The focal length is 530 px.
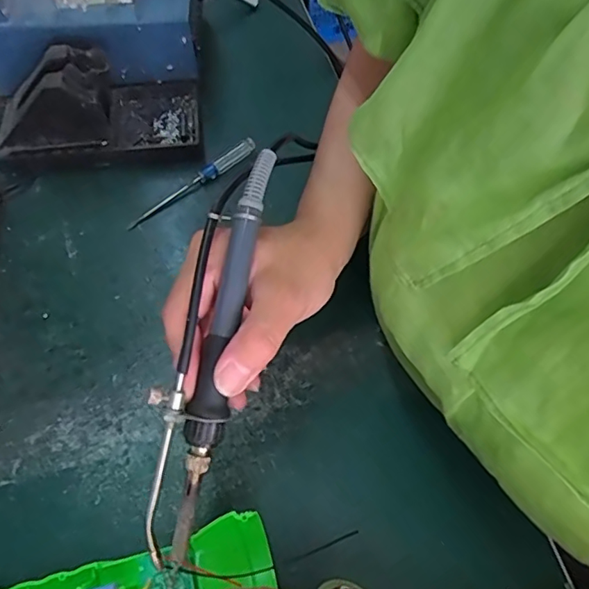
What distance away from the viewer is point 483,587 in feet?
0.95

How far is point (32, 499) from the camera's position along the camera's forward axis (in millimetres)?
308

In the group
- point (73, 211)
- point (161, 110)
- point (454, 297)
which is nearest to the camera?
point (454, 297)

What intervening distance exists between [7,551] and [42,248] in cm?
20.7

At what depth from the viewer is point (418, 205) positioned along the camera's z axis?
25.3 cm

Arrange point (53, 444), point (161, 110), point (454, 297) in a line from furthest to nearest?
point (161, 110), point (53, 444), point (454, 297)

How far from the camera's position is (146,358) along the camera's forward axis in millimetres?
350

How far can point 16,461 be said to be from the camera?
1.040 feet

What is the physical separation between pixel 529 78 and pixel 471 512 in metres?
0.23

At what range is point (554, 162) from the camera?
20.0cm

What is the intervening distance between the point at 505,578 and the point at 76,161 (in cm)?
40.8

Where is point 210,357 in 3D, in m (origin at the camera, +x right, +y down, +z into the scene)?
(-0.041, 0.030, 0.254)

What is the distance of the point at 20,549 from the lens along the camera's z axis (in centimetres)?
29.5

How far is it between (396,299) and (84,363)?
8.22 inches

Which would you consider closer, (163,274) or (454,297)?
(454,297)

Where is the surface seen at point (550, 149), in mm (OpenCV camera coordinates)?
(93, -53, 198)

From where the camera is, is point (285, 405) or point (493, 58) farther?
point (285, 405)

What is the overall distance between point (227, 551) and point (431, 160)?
0.744 feet

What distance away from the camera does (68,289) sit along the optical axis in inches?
14.72

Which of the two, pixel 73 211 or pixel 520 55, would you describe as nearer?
pixel 520 55

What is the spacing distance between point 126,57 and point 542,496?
1.386 ft

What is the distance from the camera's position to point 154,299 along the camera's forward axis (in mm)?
370

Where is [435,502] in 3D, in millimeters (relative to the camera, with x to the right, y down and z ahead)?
(81, 120, 311)
